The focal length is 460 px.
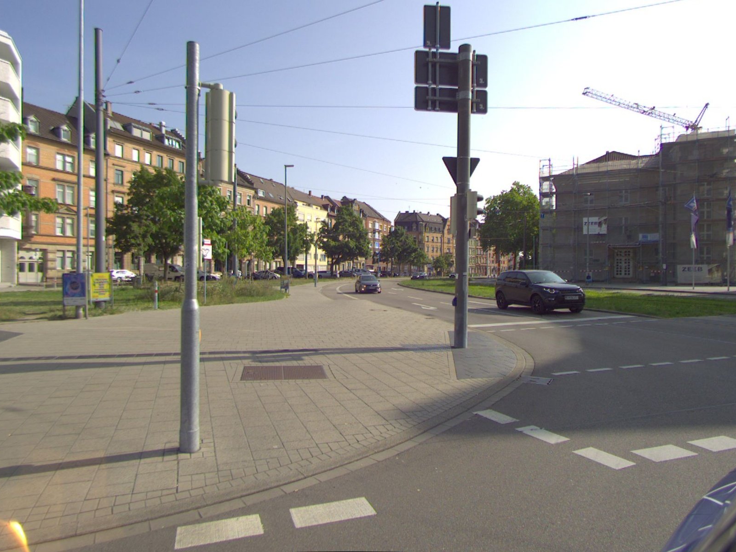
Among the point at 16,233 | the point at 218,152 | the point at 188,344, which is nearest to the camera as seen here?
the point at 218,152

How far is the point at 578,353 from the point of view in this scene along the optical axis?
9.14 metres

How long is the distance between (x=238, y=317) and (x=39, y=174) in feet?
164

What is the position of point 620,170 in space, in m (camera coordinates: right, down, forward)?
(28.78, -11.55, 53.07)

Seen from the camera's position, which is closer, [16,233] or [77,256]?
[77,256]

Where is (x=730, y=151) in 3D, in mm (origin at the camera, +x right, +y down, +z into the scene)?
(36979, -12258, 47977)

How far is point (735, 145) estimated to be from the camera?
4786cm

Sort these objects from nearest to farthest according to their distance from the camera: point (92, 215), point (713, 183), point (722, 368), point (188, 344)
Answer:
point (722, 368)
point (188, 344)
point (713, 183)
point (92, 215)

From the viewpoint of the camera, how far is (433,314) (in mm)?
17718

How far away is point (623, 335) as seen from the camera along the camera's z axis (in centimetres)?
1143

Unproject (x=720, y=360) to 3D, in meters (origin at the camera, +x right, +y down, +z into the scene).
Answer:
(6.10, 1.41, 8.19)

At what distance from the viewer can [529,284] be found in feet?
61.5

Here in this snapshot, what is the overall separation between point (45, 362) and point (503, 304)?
17.6 meters

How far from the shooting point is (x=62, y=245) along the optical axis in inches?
2041

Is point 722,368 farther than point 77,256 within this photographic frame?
No

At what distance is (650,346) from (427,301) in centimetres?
1578

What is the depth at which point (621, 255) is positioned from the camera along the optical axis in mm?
53940

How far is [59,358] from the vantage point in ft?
23.8

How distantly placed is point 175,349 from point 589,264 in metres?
44.5

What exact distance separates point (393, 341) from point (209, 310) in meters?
8.34

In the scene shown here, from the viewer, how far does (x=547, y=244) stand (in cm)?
5853

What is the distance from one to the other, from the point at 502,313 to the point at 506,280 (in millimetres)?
3212

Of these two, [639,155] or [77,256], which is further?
[639,155]
